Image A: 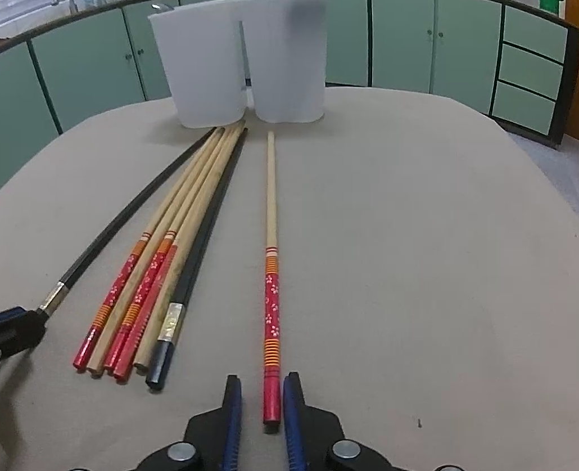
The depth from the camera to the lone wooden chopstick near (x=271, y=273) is 16.0 cm.
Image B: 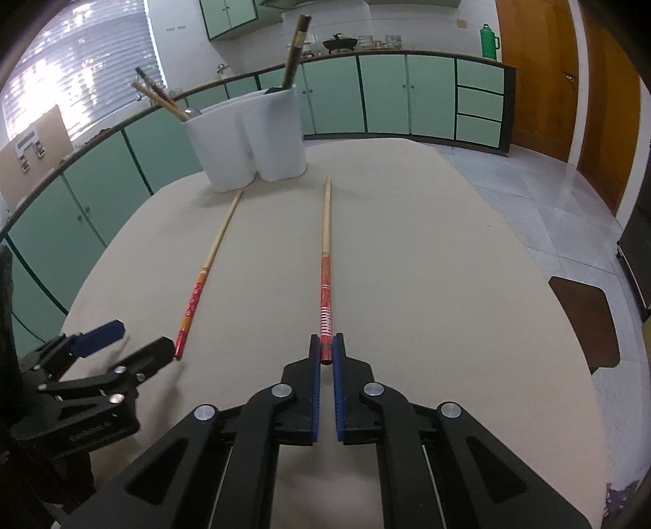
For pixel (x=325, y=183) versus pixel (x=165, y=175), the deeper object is pixel (x=165, y=175).
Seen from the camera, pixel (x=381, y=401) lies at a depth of 7.3 cm.
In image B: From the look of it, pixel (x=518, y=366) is 11.2 cm from the camera.
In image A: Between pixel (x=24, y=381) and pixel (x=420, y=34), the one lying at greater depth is pixel (x=420, y=34).
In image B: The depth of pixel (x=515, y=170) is 127.9 cm.
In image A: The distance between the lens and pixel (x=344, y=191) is 21.8 cm.
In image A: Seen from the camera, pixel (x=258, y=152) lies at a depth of 26.9 cm.
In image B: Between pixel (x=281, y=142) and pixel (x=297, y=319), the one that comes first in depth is pixel (x=297, y=319).
